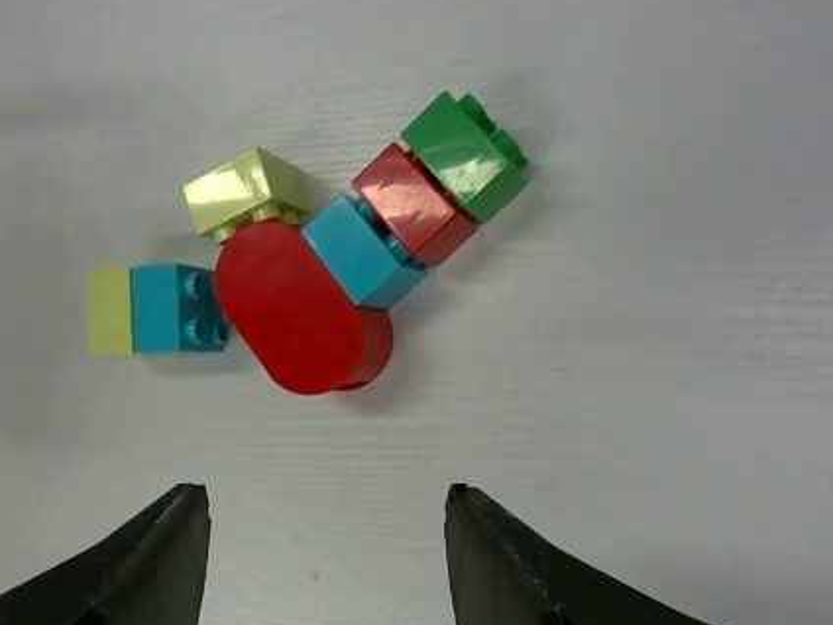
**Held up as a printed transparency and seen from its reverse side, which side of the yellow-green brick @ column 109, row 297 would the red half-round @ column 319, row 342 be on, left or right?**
left

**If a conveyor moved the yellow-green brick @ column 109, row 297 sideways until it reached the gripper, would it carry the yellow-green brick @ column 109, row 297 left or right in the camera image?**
right

